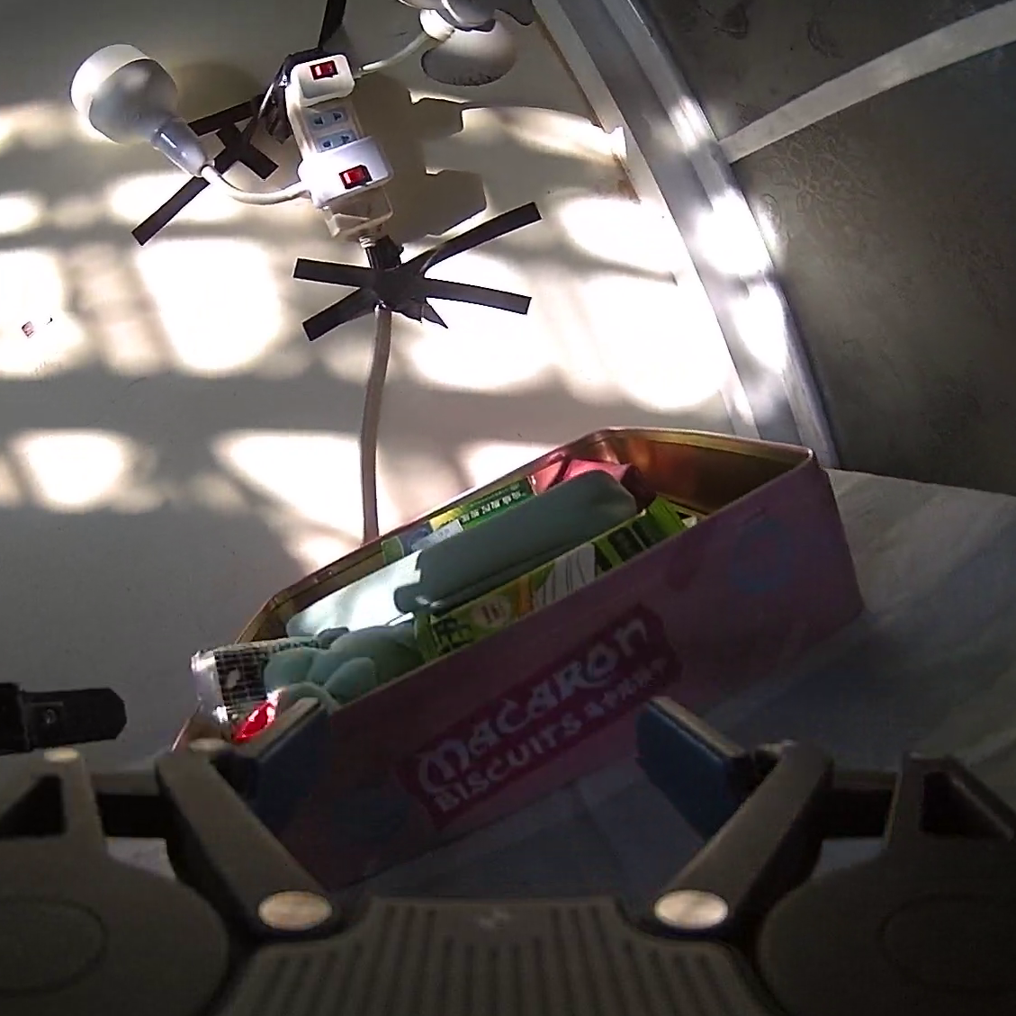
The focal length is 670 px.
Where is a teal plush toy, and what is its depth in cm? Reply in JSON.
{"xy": [348, 666], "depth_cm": 27.9}
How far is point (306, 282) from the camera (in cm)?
53.3
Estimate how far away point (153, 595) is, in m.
0.556
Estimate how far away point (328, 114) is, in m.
0.464
